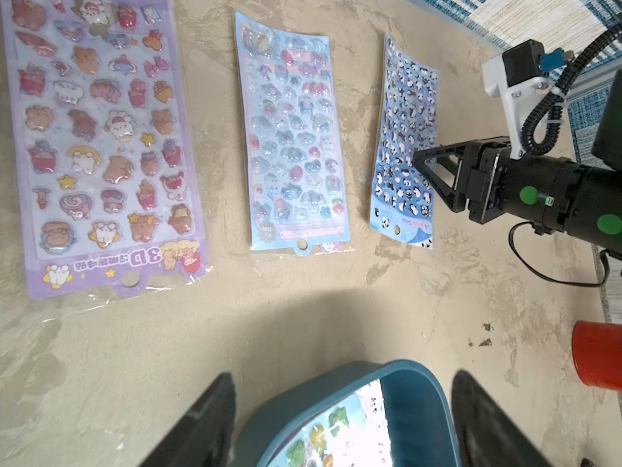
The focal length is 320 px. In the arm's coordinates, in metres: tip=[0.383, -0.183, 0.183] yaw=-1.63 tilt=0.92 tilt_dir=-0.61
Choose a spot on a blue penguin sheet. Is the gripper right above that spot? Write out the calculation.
Blue penguin sheet: pixel (400, 190)
Spot straight below the gripper: (215, 336)
Offset right in the image ≈ 0.170 m
Offset up in the image ≈ 0.127 m
Image right, in the arm's axes = (cos(yaw), sin(yaw)) = (cos(-1.63), sin(-1.63)) = (-0.059, -0.998)
Image up, in the arm's axes = (-sin(yaw), cos(yaw)) = (0.998, -0.059)
Move = offset right × image right + offset up × image up = 0.170 × (-0.059, -0.998) + 0.127 × (0.998, -0.059) = (0.117, -0.177) m
Target = tip + move = (0.383, -0.183) + (0.117, -0.177) = (0.500, -0.360) m
Length of the move = √(0.117² + (-0.177)²) = 0.212 m
Lined up (within 0.02 m)? 0.212 ≥ 0.02, so no
